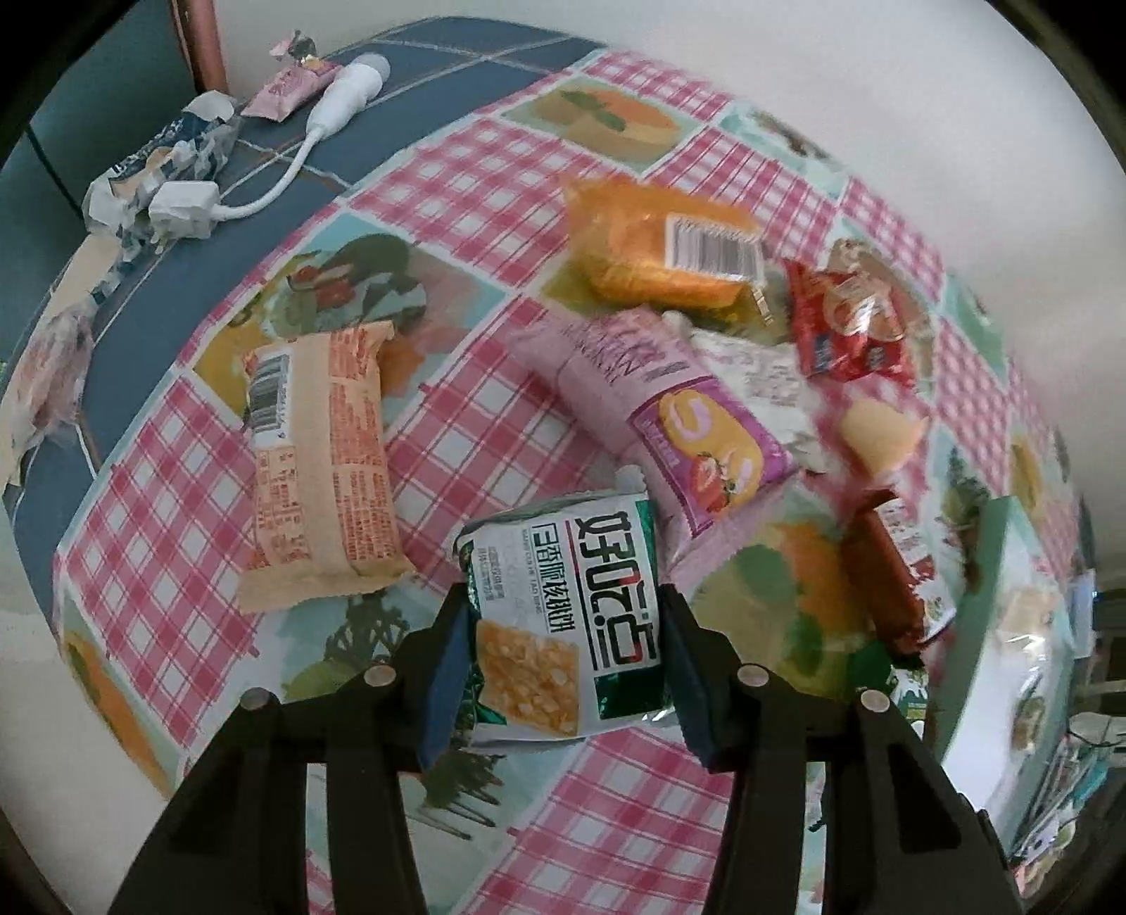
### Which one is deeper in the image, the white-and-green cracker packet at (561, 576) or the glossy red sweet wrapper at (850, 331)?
The glossy red sweet wrapper.

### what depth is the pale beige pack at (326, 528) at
0.116 m.

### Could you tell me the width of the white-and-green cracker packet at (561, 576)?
0.046 m.

